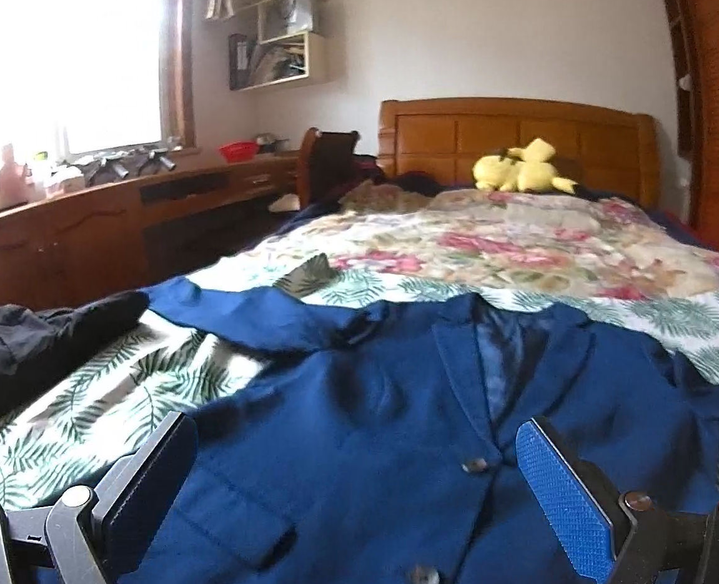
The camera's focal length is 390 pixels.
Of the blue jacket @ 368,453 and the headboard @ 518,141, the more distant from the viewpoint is the headboard.
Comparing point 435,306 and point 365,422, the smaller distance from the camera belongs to point 365,422.
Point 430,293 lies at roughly 64.2cm from the camera.
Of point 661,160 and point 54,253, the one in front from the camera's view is point 54,253.
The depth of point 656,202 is 141.0cm.
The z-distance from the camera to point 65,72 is 109.8cm.
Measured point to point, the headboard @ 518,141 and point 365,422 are 173.6cm apart.
